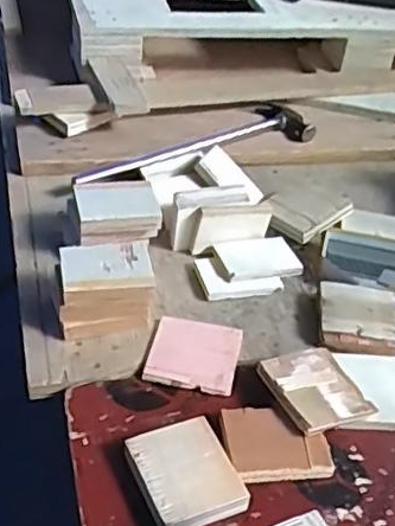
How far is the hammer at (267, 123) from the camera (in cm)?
93.6
